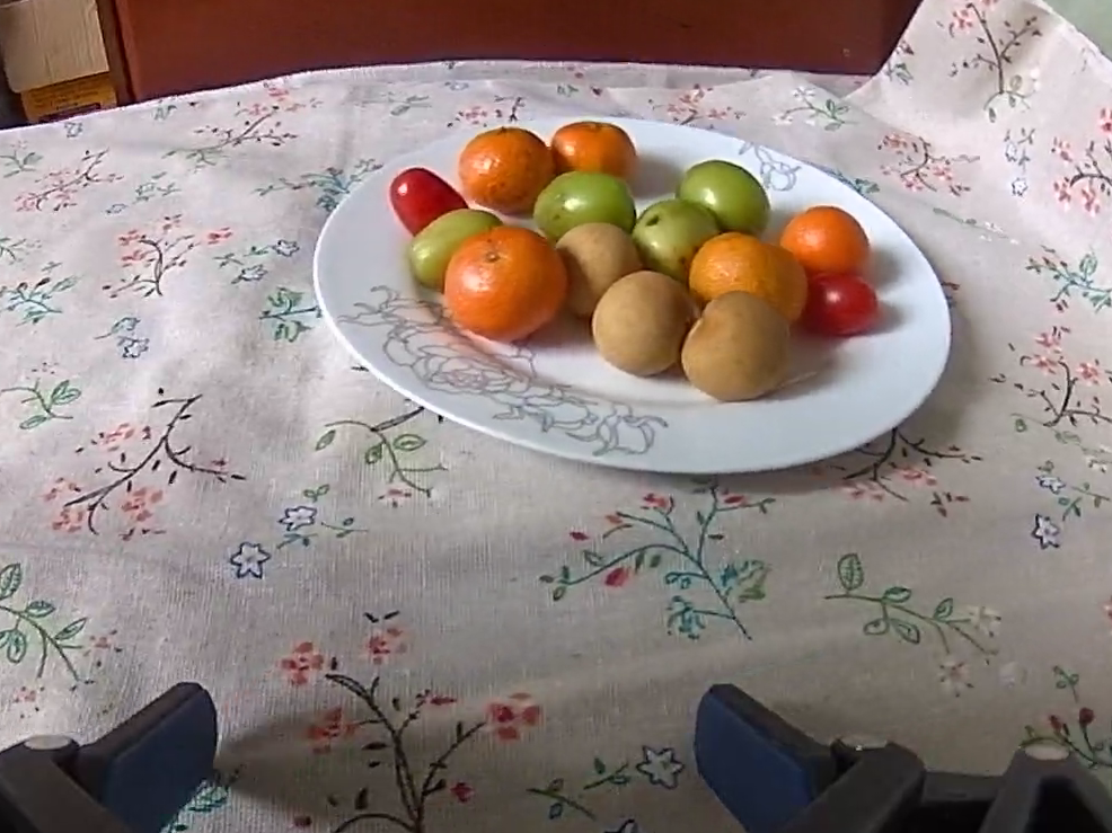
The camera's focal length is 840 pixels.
To touch the small orange at column 506, row 277 and then the tangerine at column 732, row 262, should the gripper travel to the right or left?
1. left 2. right
Answer:
2
If a person described the small orange at column 506, row 277 as being to the left of the tangerine at column 732, row 262 here, did they make an error?
1. no 2. yes
Answer:
1
